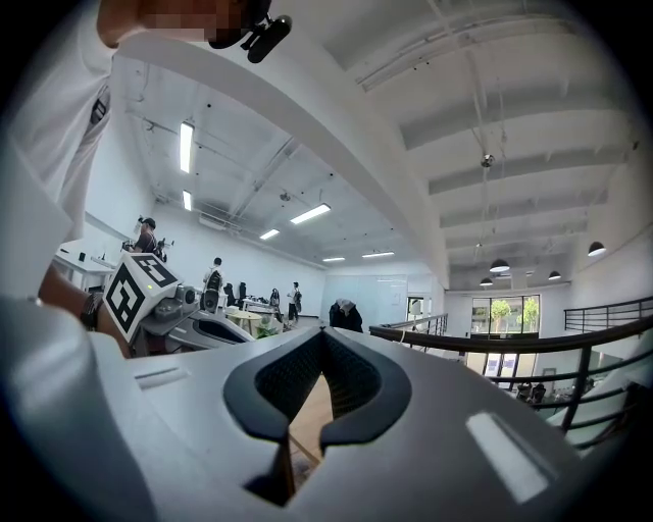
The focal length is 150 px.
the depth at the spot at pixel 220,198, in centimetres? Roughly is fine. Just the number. 377
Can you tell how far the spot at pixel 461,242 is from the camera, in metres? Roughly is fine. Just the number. 3.69
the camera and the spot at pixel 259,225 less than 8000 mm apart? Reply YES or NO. YES
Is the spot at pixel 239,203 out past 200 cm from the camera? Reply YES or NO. YES
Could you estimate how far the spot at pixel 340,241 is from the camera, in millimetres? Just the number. 5918
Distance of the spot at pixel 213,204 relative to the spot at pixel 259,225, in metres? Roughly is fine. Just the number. 1.77
